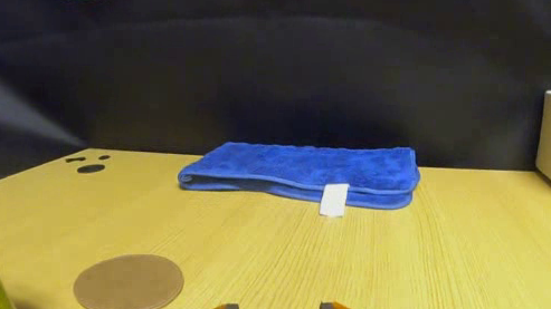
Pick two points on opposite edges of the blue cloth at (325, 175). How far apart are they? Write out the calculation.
Actual size: about 37.0 cm
Edge pixels: (181, 171), (418, 178)
Size in pixels = sqrt((418 - 181)^2 + (178 - 171)^2) = 237 px
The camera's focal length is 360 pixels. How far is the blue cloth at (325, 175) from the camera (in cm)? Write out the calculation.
Distance = focal length * actual size / size in pixels = 360 * 37.0 / 237 = 56.2 cm
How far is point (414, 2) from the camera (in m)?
0.483
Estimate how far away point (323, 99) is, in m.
0.603
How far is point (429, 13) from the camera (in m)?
0.487
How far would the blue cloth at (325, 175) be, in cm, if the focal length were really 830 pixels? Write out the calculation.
Distance = focal length * actual size / size in pixels = 830 * 37.0 / 237 = 129.6 cm
